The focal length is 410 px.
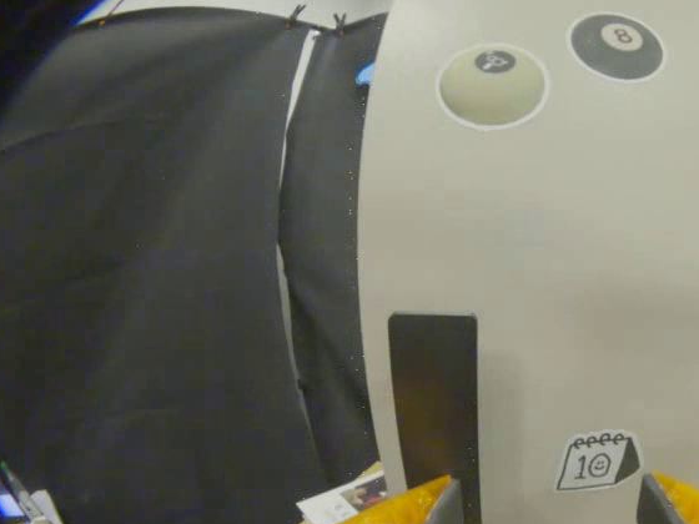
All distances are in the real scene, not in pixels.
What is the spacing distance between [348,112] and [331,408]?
0.836 metres

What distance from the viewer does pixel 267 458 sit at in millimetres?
950

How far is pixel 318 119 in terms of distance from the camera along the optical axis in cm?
101.2

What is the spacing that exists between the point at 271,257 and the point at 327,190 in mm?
227

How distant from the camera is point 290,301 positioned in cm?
105.3

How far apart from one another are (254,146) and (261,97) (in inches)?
6.34

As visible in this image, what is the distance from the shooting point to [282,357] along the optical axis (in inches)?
39.98

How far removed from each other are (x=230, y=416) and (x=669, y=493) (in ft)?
3.223

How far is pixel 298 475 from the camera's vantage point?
0.988 meters

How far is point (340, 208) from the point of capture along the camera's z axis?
962mm

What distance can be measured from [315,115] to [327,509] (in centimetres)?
99.1

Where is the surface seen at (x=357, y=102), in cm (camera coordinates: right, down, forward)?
(-2.2, -45.4, 97.5)

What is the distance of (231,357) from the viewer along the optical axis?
3.099 ft

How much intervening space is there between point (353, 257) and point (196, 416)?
0.563 m

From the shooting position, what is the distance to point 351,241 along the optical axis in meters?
0.946

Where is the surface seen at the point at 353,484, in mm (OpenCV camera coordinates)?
(-29, 444, 645)

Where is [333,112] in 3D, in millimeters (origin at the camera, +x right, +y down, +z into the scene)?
(-78, -429, 996)

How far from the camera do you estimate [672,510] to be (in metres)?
0.072
